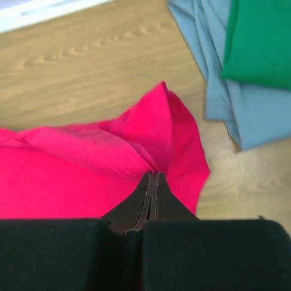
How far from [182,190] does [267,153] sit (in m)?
0.11

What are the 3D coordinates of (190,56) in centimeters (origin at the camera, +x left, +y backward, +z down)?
(-6.0, -31.5, -12.0)

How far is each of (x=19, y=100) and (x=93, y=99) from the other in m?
0.12

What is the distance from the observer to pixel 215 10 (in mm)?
280

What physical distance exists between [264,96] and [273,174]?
0.10m

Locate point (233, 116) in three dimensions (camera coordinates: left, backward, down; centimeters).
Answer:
(-10.6, -27.8, -3.5)

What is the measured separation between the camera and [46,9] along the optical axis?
0.38m

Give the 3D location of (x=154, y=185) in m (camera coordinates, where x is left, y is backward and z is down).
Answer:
(-0.005, -0.118, 0.020)

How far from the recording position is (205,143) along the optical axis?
299 millimetres

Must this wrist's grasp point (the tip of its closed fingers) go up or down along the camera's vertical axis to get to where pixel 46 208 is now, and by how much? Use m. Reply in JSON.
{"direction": "down", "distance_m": 0.064}

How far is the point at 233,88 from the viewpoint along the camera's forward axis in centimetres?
26.5

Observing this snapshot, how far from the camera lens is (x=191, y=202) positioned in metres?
0.29

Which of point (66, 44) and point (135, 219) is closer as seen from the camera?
point (135, 219)

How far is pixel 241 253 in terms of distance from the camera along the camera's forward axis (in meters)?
0.03

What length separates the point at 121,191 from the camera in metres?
0.30

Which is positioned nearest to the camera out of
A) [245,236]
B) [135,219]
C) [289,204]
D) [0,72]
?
[245,236]

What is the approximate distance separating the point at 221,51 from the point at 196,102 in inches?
2.68

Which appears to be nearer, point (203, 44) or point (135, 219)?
point (135, 219)

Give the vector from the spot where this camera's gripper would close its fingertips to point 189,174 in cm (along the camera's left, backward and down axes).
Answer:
(-4.8, -14.0, 1.5)

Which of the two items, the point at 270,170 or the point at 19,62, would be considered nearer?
the point at 270,170

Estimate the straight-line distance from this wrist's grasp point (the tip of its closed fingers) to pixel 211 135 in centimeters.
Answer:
17.2

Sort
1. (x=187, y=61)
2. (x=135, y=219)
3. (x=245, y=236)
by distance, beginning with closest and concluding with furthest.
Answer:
1. (x=245, y=236)
2. (x=135, y=219)
3. (x=187, y=61)

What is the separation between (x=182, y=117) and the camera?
0.28 m

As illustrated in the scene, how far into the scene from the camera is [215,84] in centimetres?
27.7

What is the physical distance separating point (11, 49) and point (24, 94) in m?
0.08

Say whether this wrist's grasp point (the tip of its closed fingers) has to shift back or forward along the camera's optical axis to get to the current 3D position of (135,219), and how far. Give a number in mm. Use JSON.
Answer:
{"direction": "back", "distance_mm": 70}

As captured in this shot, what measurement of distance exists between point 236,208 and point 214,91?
145 mm
